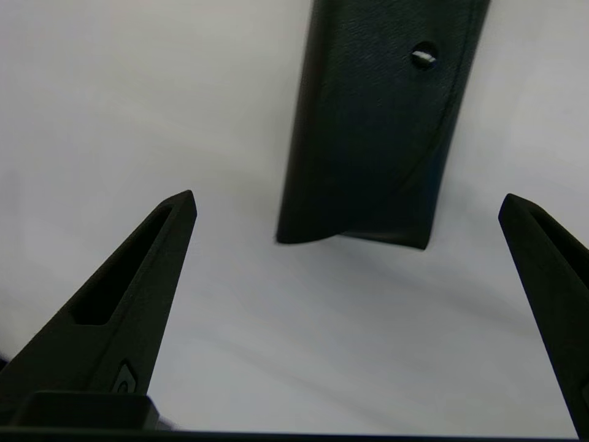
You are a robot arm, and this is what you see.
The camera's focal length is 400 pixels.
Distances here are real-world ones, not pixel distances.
What is the direct line distance between point (42, 198) and point (23, 162)?

2.8 centimeters.

Depth estimate for point (410, 373), please.

22.8 centimeters.

Could you estimate how far point (273, 134) is from the camera?

22.6 centimeters.

What's the camera depth reading for point (23, 162)?

28.2 centimeters.

please estimate depth for point (346, 290)

23.0 centimeters.

